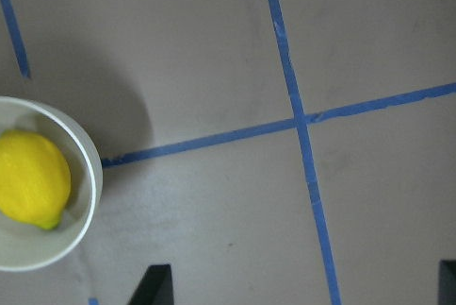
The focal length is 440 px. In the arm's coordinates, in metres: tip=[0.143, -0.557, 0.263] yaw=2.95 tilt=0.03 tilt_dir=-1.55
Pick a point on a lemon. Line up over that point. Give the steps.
Lemon: pixel (24, 168)
Where the gripper would land: (285, 150)
Gap right in the image ≈ -0.224 m
Gap up in the image ≈ -0.002 m
Image right, in the arm's axes = (cos(yaw), sin(yaw)) = (cos(2.95), sin(2.95)) = (-0.982, 0.190)
Image up, in the arm's axes = (-sin(yaw), cos(yaw)) = (-0.190, -0.982)
Move = gap right × image right + gap up × image up = -0.224 × (-0.982, 0.190) + (-0.002) × (-0.190, -0.982) = (0.220, -0.041) m
Goal = tip + move = (0.143, -0.557) + (0.220, -0.041) = (0.363, -0.598) m
Distance to move = √(0.220² + (-0.041)²) = 0.224 m
Lined up before the move (within 0.02 m)? 0.224 ≥ 0.02, so no
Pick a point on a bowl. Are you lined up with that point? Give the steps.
Bowl: pixel (3, 244)
Where the gripper would land: (285, 150)
Gap right in the image ≈ -0.256 m
Gap up in the image ≈ -0.072 m
Image right, in the arm's axes = (cos(yaw), sin(yaw)) = (cos(2.95), sin(2.95)) = (-0.982, 0.190)
Image up, in the arm's axes = (-sin(yaw), cos(yaw)) = (-0.190, -0.982)
Move = gap right × image right + gap up × image up = -0.256 × (-0.982, 0.190) + (-0.072) × (-0.190, -0.982) = (0.265, 0.022) m
Goal = tip + move = (0.143, -0.557) + (0.265, 0.022) = (0.408, -0.535) m
Distance to move = √(0.265² + 0.022²) = 0.266 m
Lined up (within 0.02 m)? 0.266 ≥ 0.02, so no
